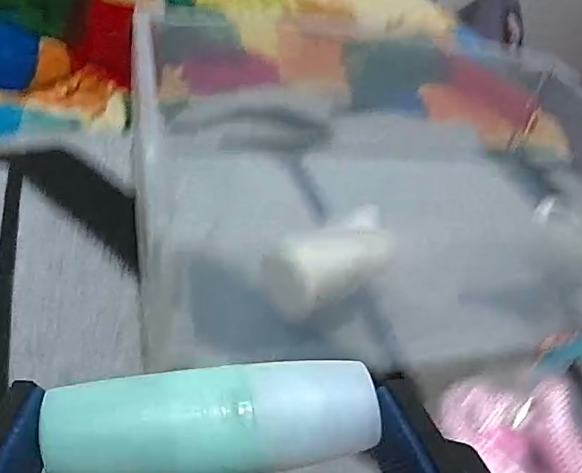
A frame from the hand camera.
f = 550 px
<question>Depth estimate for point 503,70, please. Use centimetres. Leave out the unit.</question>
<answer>30.8</answer>
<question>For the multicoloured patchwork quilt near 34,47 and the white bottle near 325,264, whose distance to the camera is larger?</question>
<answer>multicoloured patchwork quilt</answer>
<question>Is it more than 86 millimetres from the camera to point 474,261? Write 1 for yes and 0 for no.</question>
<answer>1</answer>
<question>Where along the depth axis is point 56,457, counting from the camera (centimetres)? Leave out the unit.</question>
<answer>9.6</answer>
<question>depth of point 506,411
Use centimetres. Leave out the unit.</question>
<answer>16.8</answer>
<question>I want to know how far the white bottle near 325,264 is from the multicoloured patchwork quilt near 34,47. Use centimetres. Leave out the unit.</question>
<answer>56.8</answer>
